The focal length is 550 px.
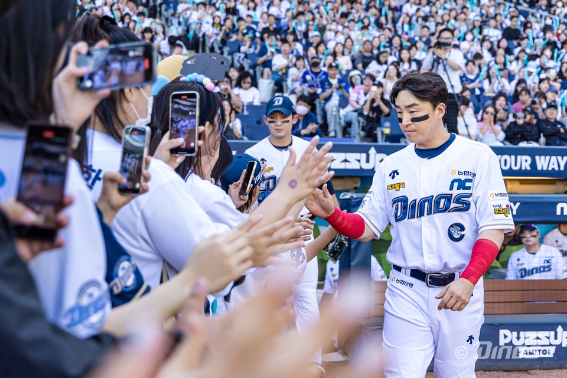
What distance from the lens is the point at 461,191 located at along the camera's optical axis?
3156 mm

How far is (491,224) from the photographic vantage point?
3055 mm

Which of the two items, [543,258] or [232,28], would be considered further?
[232,28]

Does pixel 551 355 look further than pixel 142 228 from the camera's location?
Yes

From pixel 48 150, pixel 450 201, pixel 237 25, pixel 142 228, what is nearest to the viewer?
pixel 48 150

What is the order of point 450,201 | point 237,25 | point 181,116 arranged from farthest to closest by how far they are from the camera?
point 237,25 → point 450,201 → point 181,116

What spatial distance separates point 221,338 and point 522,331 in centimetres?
438

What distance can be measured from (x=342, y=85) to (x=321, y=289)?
257 inches

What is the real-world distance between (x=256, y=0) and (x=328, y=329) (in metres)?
15.5

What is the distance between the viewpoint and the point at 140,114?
182 cm

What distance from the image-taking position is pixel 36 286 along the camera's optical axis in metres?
1.01

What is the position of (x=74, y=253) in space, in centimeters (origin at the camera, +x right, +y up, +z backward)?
(-41, -13, -107)

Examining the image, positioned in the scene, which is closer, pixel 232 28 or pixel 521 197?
pixel 521 197

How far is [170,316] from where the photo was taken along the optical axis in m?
1.27

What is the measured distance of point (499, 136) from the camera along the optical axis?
10164 millimetres

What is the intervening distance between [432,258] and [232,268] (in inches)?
81.4

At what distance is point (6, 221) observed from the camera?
0.96m

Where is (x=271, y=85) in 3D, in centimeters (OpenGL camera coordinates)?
(-24, 219, -1159)

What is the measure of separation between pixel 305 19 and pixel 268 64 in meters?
3.41

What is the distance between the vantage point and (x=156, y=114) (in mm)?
2326

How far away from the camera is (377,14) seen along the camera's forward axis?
1623 centimetres

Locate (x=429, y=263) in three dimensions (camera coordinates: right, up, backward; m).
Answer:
(0.83, -0.42, -3.10)

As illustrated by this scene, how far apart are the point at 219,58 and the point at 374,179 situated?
50.7 inches
